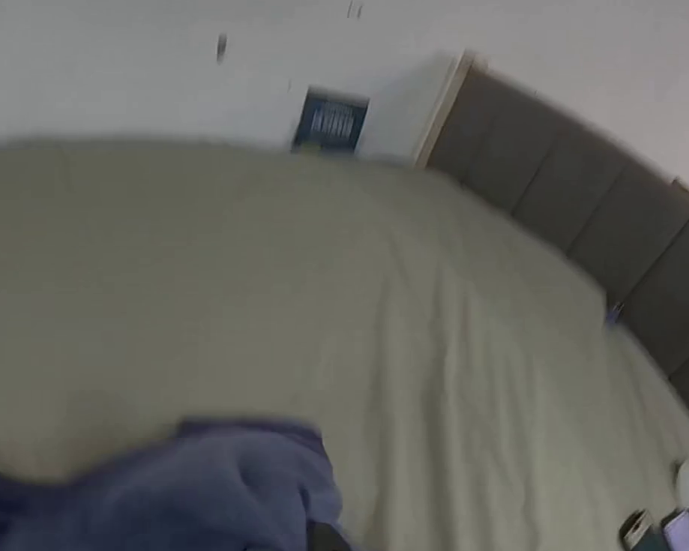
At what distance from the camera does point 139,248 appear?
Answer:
I'd say 43.1 centimeters.
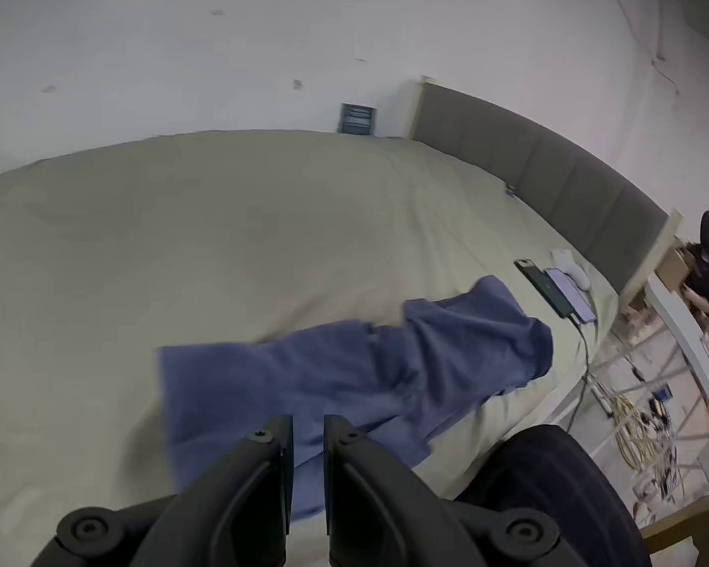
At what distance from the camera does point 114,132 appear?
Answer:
I'd say 70.6 centimeters.
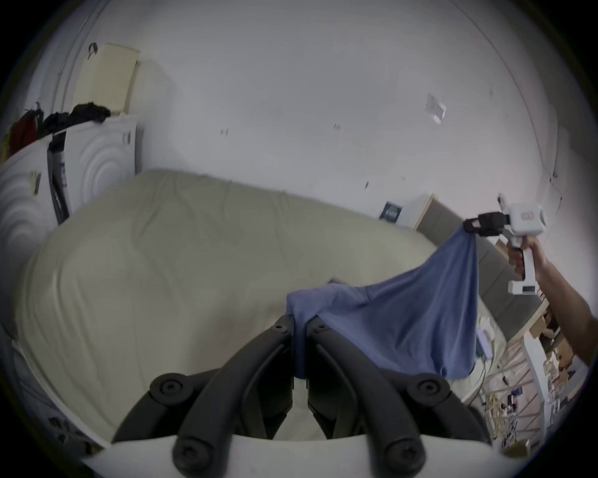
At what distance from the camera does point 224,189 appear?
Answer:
I'd say 85.5 centimeters.
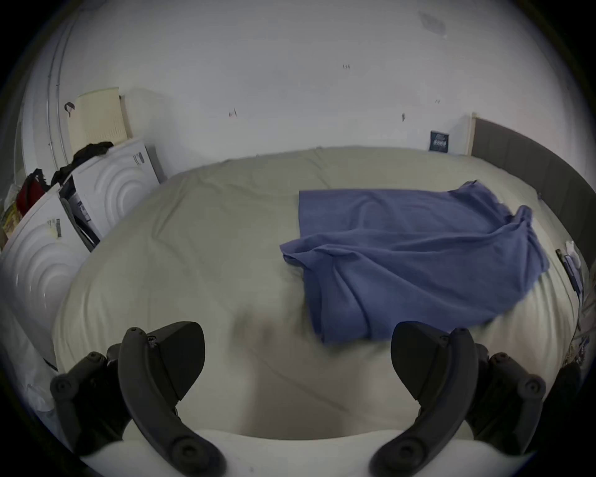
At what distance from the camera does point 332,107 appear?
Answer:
I'd say 75.7 centimeters.
